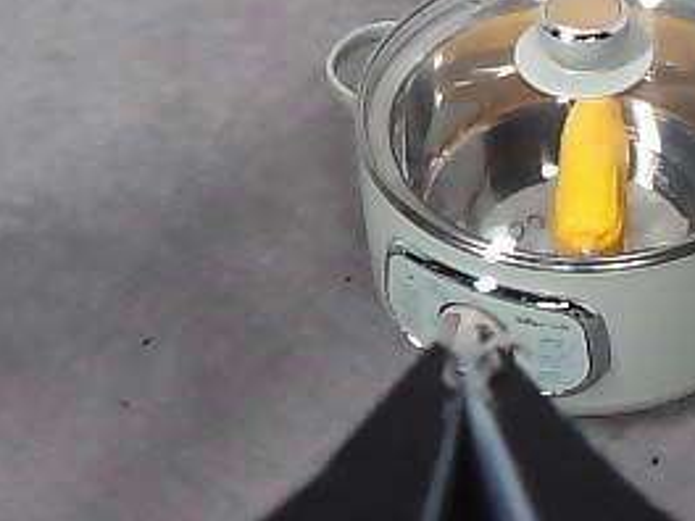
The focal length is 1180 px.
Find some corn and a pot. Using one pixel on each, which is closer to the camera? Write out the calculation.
Corn: pixel (588, 180), depth ~ 62.9 cm
Pot: pixel (601, 264), depth ~ 53.8 cm
Comparison: 53.8 < 62.9
Answer: pot
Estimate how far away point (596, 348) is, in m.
0.561
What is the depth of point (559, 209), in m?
0.630
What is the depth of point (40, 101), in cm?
84.2
